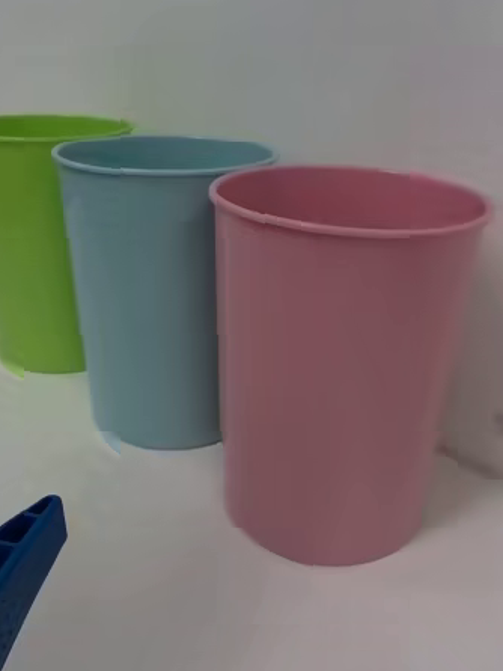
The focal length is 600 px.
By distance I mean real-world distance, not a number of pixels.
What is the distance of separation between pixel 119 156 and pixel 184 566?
33.3 centimetres

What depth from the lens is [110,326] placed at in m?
0.441

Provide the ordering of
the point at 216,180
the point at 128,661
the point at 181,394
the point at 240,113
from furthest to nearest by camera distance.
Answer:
the point at 240,113, the point at 181,394, the point at 216,180, the point at 128,661

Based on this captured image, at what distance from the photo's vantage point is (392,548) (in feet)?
1.255

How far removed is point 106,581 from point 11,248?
1.008ft

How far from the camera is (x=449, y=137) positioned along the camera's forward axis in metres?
0.399

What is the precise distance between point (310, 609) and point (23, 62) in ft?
2.222

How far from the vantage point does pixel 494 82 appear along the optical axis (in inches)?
14.51

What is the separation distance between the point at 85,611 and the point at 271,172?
0.970 feet

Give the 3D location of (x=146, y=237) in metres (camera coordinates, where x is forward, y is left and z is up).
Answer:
(0.398, 0.069, 0.065)

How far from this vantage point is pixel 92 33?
2.007 feet

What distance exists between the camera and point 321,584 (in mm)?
361

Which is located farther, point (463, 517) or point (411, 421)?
point (463, 517)

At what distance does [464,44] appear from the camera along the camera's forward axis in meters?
0.374

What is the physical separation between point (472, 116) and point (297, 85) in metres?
0.147

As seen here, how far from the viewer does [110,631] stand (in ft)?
1.084

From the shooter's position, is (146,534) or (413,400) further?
(146,534)

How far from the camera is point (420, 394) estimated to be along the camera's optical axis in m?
0.332

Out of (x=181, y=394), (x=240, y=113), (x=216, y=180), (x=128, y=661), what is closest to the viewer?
(x=128, y=661)

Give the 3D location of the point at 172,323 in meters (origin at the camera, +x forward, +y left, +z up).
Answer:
(0.429, 0.056, 0.009)

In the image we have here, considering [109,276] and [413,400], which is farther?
[109,276]

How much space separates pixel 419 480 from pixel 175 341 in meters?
0.195

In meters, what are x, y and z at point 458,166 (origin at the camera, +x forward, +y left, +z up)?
(0.401, -0.143, 0.116)
